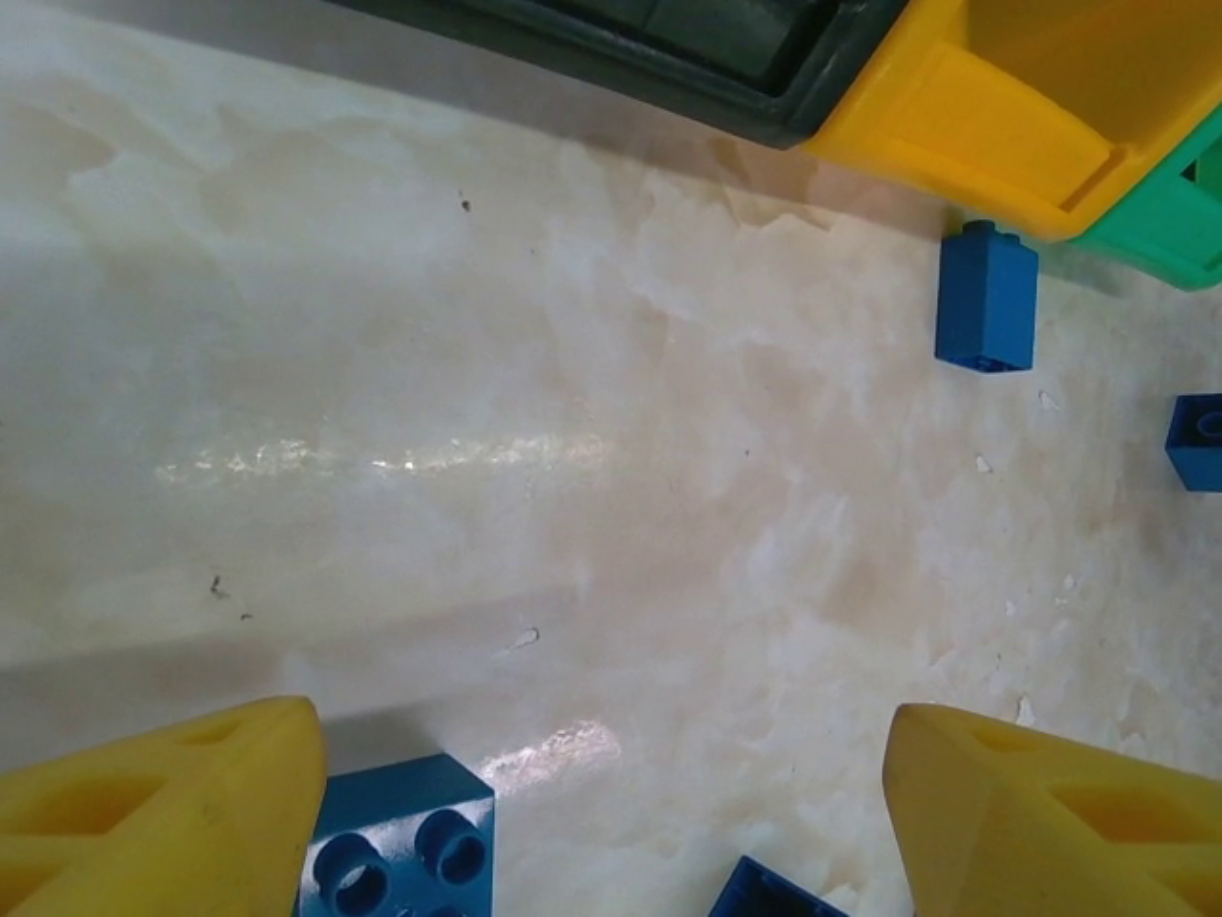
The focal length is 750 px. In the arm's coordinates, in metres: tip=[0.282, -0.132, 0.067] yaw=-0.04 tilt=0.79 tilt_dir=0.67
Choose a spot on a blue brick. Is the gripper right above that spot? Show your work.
Blue brick: pixel (392, 841)
Going straight down, the gripper lands at: (423, 657)
Offset right in the picture ≈ -0.013 m
Offset up in the picture ≈ -0.024 m
Picture right, in the arm's axes = (cos(yaw), sin(yaw)) = (cos(-0.04), sin(-0.04)) = (0.999, -0.040)
Picture up, in the arm's axes = (-sin(yaw), cos(yaw)) = (0.040, 0.999)
Move = offset right × picture right + offset up × picture up = -0.013 × (0.999, -0.040) + (-0.024) × (0.040, 0.999) = (-0.014, -0.023) m
New position = tip + move = (0.282, -0.132) + (-0.014, -0.023) = (0.268, -0.155) m
Length of the move = √((-0.014)² + (-0.023)²) = 0.027 m
Lined up (within 0.02 m)? 0.027 ≥ 0.02, so no
